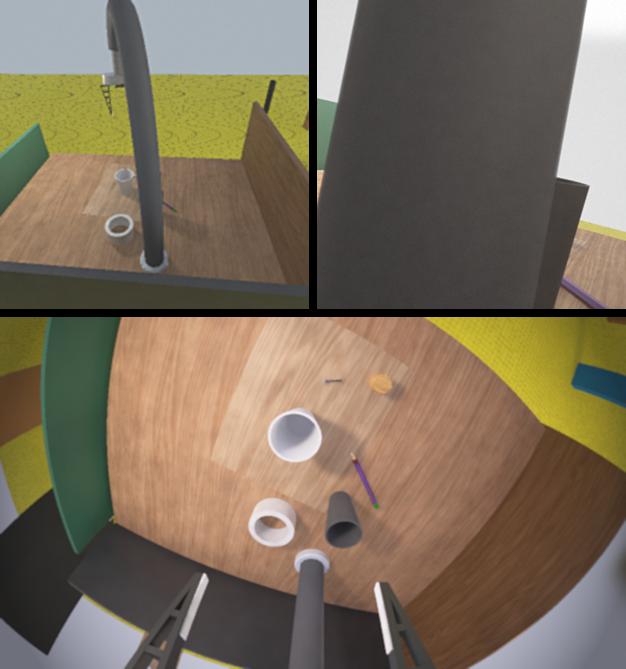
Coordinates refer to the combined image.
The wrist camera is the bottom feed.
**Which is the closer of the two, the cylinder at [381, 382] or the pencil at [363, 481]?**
the cylinder

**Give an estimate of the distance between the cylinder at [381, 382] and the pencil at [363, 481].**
approx. 20 centimeters

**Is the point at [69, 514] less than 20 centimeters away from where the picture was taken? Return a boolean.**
false

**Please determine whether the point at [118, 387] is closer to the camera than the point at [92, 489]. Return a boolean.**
true

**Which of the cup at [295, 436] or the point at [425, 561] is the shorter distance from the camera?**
the cup at [295, 436]

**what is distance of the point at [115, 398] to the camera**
approx. 39 centimeters

